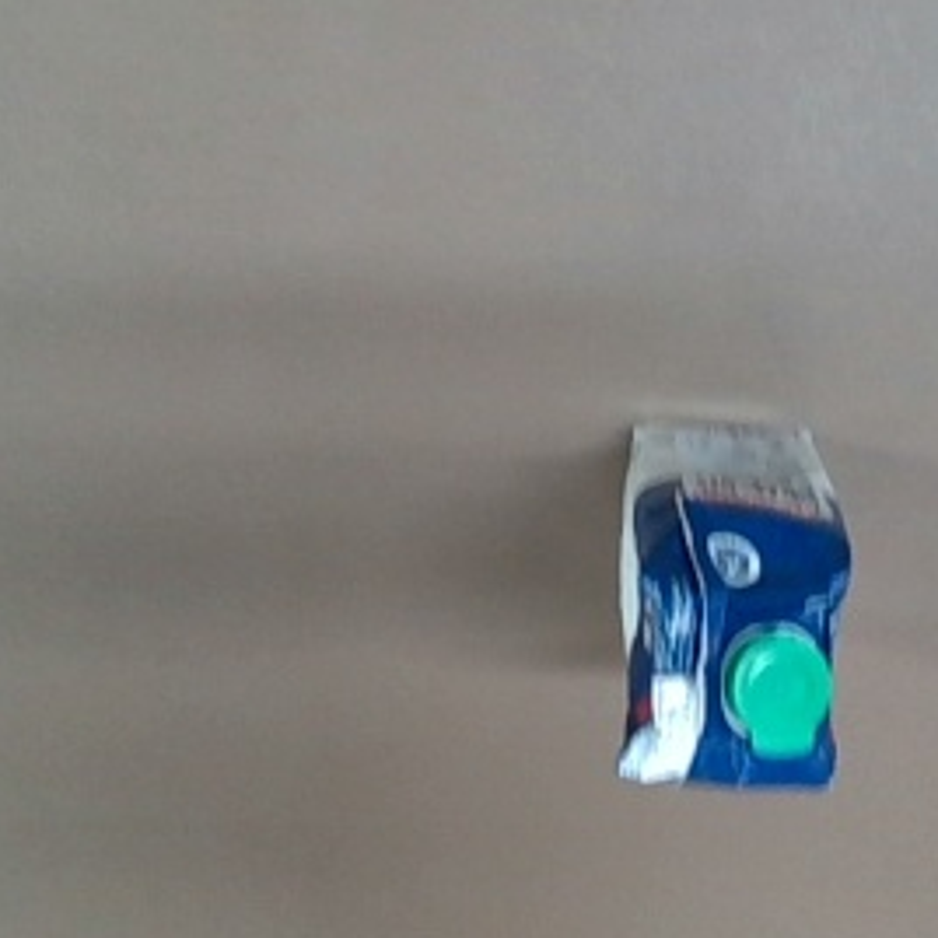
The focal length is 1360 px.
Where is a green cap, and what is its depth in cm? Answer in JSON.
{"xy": [782, 673], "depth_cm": 40.1}
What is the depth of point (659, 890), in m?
0.630
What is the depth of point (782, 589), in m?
0.404
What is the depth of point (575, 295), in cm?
56.5
